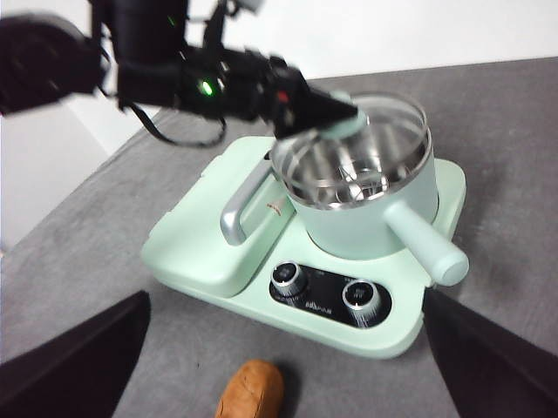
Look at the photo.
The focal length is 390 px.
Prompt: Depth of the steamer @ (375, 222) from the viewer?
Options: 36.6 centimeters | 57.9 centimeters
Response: 36.6 centimeters

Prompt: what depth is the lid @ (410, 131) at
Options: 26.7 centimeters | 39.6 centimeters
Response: 39.6 centimeters

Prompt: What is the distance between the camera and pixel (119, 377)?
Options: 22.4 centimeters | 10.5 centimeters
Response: 10.5 centimeters

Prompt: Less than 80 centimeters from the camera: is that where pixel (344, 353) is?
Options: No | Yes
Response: Yes

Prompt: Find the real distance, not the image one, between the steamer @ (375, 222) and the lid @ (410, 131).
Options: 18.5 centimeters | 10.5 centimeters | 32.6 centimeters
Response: 10.5 centimeters

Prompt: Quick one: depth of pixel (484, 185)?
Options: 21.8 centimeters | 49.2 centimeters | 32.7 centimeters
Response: 49.2 centimeters

